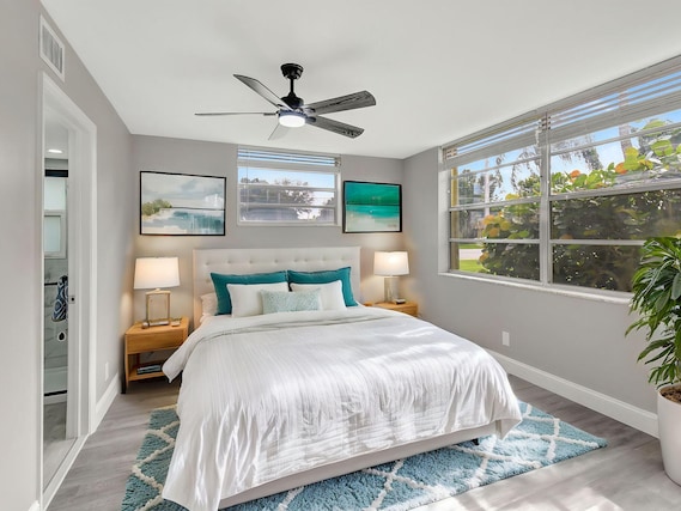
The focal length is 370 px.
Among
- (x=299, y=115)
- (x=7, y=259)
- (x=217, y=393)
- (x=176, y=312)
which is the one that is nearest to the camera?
(x=7, y=259)

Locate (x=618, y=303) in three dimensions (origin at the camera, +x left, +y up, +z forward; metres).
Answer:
(-2.05, -0.35, 2.65)

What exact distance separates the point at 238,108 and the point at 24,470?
2.75 m

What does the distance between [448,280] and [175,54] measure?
11.4 feet

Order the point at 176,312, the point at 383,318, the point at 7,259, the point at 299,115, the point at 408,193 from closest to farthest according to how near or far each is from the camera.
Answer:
the point at 7,259
the point at 299,115
the point at 383,318
the point at 176,312
the point at 408,193

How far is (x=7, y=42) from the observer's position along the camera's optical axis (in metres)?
1.58

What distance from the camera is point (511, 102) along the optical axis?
3.11m

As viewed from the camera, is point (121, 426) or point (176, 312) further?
point (176, 312)

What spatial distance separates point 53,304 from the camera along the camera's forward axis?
366cm

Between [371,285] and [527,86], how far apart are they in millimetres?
3027

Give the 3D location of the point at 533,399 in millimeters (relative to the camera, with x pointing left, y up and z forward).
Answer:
(-1638, -1217, 3084)

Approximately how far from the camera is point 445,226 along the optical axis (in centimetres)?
458

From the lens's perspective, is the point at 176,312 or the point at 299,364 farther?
the point at 176,312

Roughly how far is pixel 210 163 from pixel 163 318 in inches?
70.5

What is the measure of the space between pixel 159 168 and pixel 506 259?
383 centimetres

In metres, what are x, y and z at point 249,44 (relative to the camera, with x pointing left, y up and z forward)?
(0.53, 1.25, 2.23)

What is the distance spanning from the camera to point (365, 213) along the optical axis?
16.4ft

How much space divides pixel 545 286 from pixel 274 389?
8.68ft

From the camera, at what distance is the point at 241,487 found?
69.4 inches

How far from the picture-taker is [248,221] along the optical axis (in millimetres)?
4484

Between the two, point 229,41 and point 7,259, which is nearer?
point 7,259

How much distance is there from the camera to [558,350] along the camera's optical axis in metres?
3.14

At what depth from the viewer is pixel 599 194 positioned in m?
2.89
